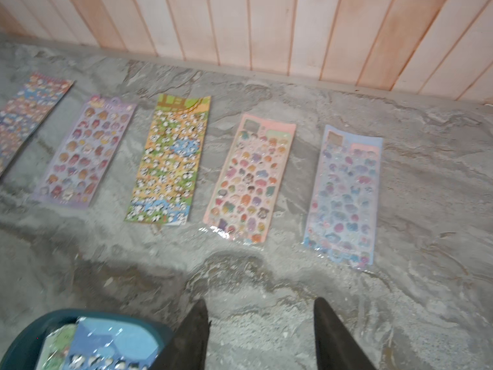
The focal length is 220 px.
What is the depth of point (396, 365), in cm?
24.8
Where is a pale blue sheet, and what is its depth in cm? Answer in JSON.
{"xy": [342, 193], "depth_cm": 32.3}
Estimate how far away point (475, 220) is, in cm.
30.6
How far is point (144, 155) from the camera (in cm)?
36.1
